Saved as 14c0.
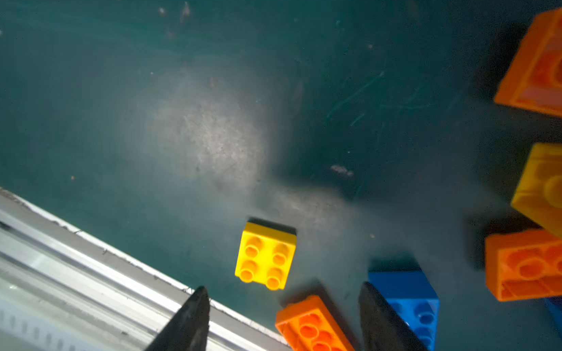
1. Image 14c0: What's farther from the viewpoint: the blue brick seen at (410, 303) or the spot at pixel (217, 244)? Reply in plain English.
Of the blue brick seen at (410, 303) and the spot at pixel (217, 244), the one with the larger depth is the spot at pixel (217, 244).
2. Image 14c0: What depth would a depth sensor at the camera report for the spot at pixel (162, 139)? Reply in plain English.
The camera sees the spot at pixel (162, 139) at a depth of 127 mm.
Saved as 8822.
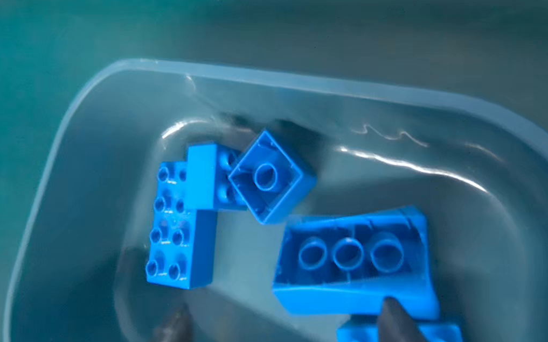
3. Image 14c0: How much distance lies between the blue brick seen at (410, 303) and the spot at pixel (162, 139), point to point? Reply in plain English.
Between the blue brick seen at (410, 303) and the spot at pixel (162, 139), the distance is 159 mm.
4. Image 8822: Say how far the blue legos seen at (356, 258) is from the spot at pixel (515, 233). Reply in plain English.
The distance from the blue legos seen at (356, 258) to the spot at pixel (515, 233) is 63 mm.
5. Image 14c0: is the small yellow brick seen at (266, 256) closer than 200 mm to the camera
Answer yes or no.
Yes
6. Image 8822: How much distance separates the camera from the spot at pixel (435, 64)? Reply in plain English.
The range from the camera to the spot at pixel (435, 64) is 169 mm.
